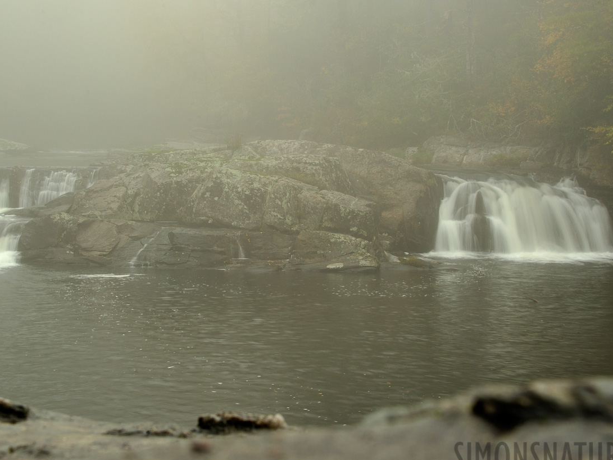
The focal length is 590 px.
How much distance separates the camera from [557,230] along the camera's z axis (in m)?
26.1

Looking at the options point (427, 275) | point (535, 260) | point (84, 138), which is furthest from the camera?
point (84, 138)

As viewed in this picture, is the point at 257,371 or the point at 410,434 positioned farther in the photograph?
the point at 257,371

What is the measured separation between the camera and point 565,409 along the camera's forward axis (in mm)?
2106

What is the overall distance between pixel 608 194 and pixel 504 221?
5793mm

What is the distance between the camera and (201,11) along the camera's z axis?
57581 mm

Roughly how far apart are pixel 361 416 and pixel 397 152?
32630 millimetres

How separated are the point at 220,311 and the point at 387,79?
3325 centimetres

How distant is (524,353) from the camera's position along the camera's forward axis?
1178 centimetres

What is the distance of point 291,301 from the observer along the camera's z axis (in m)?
16.0

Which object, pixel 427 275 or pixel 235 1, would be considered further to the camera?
pixel 235 1

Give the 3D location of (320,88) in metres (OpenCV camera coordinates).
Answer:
(1.15, -12.09, 50.11)

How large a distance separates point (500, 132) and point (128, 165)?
23111 millimetres

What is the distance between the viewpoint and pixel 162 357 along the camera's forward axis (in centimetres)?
1100

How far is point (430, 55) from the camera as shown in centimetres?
4394

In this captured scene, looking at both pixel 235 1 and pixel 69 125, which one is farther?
pixel 69 125

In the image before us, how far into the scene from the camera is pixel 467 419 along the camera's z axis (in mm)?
2182

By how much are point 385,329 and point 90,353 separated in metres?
6.36

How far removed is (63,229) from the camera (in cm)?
2233

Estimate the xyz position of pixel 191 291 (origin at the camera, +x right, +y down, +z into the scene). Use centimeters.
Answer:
(-337, 181, 1697)

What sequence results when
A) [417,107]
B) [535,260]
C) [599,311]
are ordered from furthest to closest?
[417,107]
[535,260]
[599,311]

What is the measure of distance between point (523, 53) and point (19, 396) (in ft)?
131

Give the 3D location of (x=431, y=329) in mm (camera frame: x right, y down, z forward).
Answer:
(2761, 2223, 13318)
